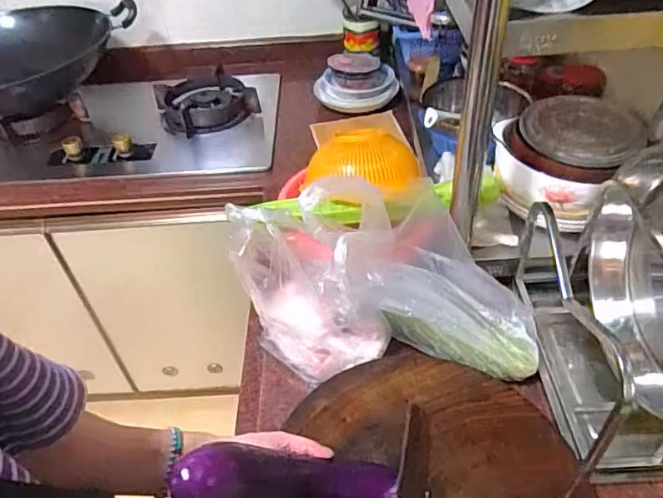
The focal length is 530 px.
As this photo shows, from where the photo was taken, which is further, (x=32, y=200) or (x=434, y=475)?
(x=32, y=200)

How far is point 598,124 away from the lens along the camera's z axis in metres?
0.76

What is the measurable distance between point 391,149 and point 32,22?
93.4 cm

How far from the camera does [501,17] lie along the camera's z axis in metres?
0.52

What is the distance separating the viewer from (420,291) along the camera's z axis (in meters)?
0.64

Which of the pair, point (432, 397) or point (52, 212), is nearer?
point (432, 397)

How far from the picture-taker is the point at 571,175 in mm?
705

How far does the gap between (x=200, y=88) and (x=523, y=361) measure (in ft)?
3.04

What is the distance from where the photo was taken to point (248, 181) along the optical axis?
40.26 inches

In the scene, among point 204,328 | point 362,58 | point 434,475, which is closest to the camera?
point 434,475

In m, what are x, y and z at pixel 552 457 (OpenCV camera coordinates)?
(0.242, 0.228, 0.574)

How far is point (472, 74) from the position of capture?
0.57m

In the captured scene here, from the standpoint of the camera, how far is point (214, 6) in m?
1.30

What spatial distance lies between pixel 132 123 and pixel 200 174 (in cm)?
42.2

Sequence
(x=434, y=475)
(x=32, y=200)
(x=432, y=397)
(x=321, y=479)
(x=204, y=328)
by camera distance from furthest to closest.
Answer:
(x=204, y=328) → (x=32, y=200) → (x=432, y=397) → (x=434, y=475) → (x=321, y=479)

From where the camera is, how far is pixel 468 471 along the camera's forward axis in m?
0.57

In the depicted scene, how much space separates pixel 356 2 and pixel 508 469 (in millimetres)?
1120

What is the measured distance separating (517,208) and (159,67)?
1.04 metres

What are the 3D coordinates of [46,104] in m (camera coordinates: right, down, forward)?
(-0.606, -0.308, 1.116)

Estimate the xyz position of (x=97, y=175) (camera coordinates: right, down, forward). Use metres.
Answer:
(-0.468, -0.146, 1.048)

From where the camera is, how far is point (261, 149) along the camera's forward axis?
1140 millimetres

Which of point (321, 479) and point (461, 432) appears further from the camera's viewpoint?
point (461, 432)

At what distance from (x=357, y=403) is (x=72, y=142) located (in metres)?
0.80
